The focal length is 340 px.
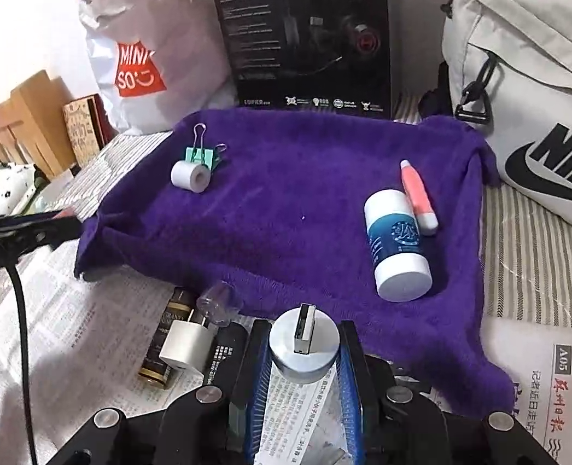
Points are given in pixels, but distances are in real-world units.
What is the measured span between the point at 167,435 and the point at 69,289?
0.971 ft

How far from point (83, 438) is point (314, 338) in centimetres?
7.6

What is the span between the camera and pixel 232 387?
0.08 meters

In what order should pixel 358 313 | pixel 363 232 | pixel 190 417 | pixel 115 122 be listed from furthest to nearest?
1. pixel 115 122
2. pixel 363 232
3. pixel 358 313
4. pixel 190 417

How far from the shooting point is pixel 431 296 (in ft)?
0.67

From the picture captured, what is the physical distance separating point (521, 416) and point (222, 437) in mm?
179

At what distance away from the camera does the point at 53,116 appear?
72.7 centimetres

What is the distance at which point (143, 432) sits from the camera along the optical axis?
0.07 meters

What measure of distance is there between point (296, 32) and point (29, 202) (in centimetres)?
109.4

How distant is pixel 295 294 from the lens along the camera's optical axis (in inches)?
7.60

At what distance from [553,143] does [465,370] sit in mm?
188

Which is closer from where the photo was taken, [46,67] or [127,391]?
[127,391]

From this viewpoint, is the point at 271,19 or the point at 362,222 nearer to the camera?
the point at 362,222

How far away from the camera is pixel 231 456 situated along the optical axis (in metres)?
0.06

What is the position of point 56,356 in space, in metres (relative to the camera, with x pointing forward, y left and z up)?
(0.230, 0.203, -0.105)

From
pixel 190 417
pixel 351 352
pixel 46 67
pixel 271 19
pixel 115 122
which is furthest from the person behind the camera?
pixel 46 67

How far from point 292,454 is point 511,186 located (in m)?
0.29

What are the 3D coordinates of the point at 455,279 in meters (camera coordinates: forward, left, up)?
(0.186, -0.103, -0.028)

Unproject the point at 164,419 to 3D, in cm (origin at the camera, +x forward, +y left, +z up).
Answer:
(6.3, 2.8, -4.1)

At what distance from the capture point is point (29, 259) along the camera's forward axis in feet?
1.09

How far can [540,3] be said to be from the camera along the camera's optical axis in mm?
163

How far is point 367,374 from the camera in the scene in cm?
8.0
